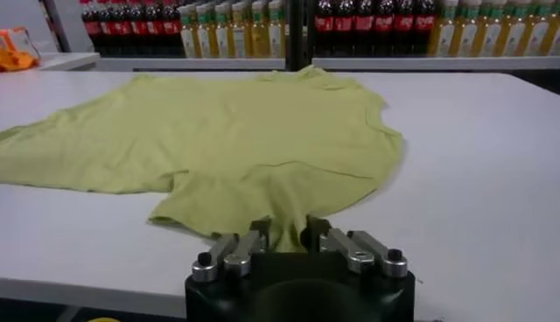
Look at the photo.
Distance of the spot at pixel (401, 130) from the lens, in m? approximately 0.406 m
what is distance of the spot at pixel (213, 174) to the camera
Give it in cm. approximately 30.7 cm
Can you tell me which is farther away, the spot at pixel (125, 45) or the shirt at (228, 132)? the spot at pixel (125, 45)
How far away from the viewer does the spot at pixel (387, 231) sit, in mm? approximately 243 mm
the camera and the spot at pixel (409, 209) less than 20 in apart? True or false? true
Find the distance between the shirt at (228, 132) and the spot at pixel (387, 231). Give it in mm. approximately 254 mm
